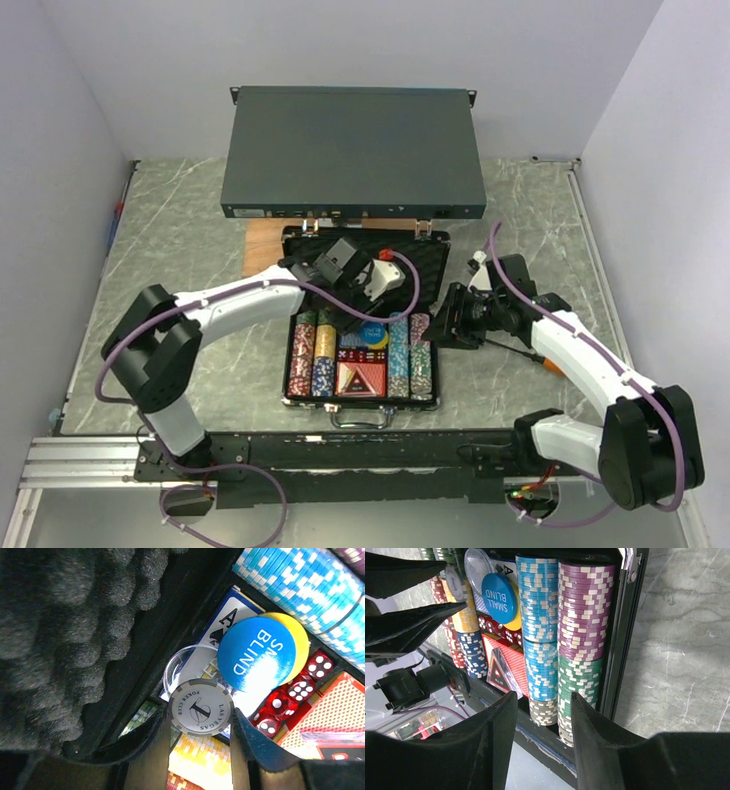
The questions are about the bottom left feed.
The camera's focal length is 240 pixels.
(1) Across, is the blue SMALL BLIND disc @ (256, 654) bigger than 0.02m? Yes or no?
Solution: yes
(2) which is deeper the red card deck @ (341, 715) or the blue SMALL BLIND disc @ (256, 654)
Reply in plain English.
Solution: the red card deck
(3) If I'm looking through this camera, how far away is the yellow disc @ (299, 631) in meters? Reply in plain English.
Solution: Estimated at 0.151m.
